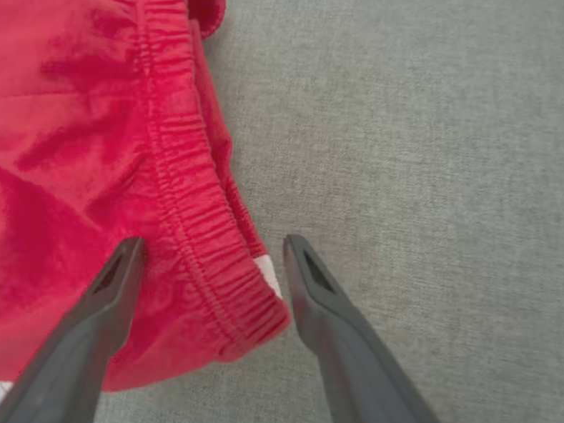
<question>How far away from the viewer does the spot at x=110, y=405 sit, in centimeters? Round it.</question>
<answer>The camera is 13 cm from the spot at x=110, y=405.</answer>
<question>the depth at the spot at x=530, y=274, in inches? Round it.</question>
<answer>About 6 in.</answer>
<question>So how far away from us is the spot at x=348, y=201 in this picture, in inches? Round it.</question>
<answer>About 6 in.</answer>
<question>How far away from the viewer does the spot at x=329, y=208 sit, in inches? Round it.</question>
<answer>The depth is 6 in.</answer>
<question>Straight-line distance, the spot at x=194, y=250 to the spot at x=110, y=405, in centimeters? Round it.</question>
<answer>Straight line: 8 cm.</answer>
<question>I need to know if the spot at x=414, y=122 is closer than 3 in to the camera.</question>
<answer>no</answer>
